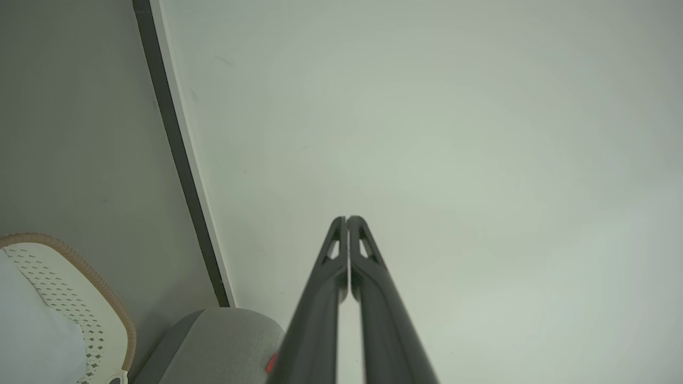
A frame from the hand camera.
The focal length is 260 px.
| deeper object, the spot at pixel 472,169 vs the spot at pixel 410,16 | the spot at pixel 472,169 |
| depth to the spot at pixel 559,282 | 87 centimeters |
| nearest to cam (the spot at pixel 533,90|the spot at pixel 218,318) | the spot at pixel 533,90 |
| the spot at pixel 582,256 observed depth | 81 centimeters |
